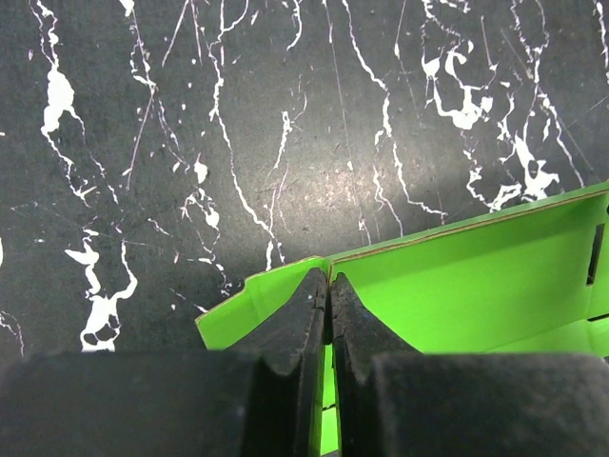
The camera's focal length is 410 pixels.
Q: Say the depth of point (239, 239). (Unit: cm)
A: 19.2
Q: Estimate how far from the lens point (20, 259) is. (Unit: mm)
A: 184
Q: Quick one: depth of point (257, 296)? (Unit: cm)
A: 15.4
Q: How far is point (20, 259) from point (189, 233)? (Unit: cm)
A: 7.1
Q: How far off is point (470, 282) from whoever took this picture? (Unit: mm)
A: 175
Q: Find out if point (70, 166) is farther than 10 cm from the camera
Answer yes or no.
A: Yes
